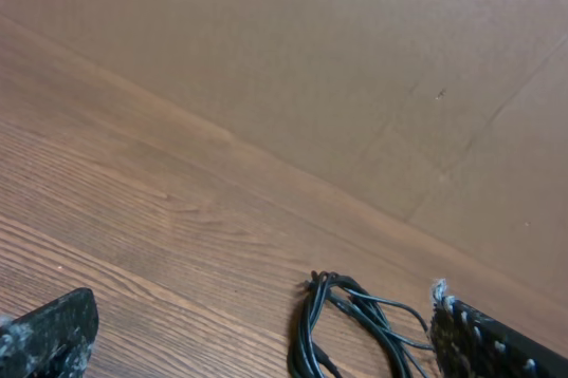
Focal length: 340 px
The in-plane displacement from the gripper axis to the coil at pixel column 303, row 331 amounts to 0.03 meters to the right and 0.17 meters down.
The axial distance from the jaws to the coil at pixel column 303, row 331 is 0.15 meters.
